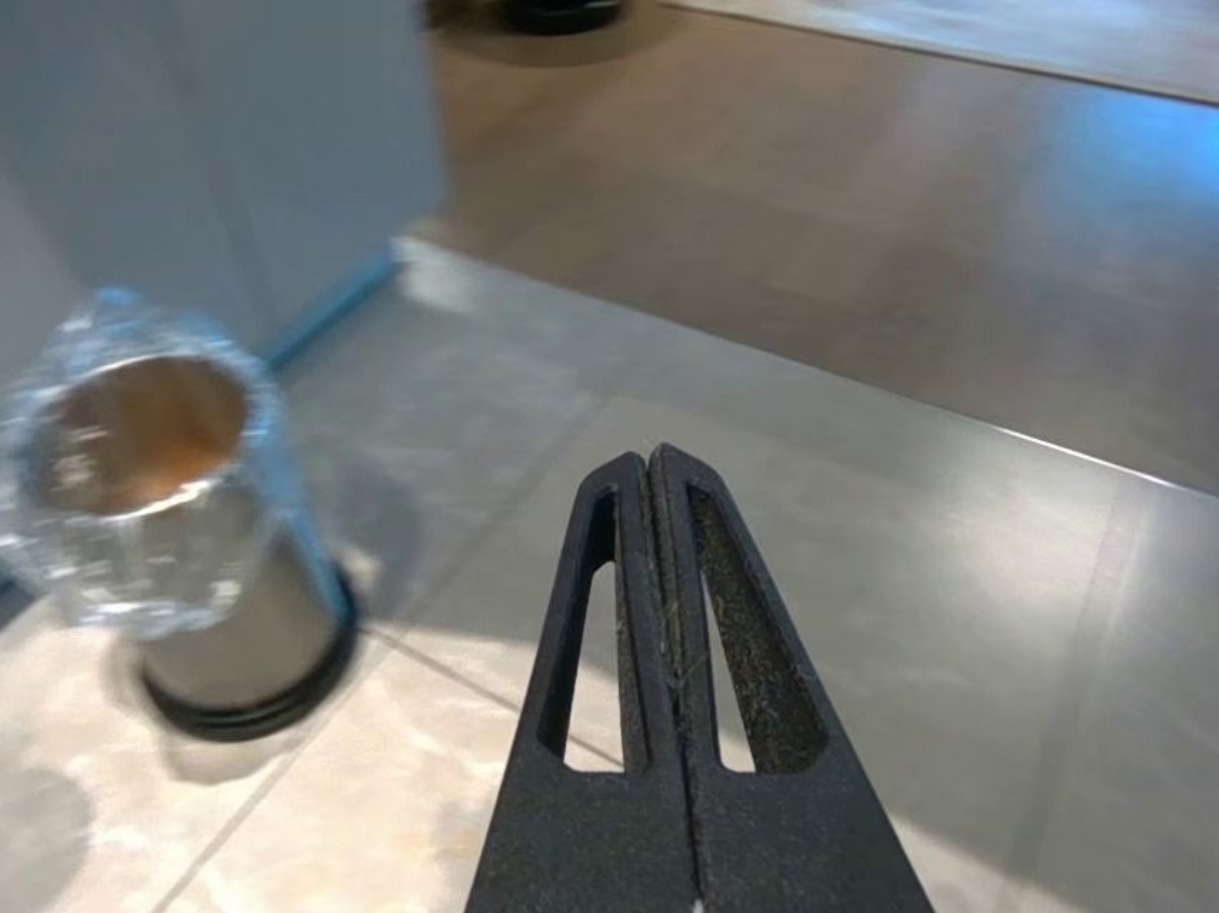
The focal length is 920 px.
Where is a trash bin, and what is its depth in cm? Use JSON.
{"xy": [149, 516], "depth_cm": 65.1}
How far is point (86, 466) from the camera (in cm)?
76.0
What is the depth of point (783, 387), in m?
1.128
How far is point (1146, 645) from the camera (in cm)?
87.3
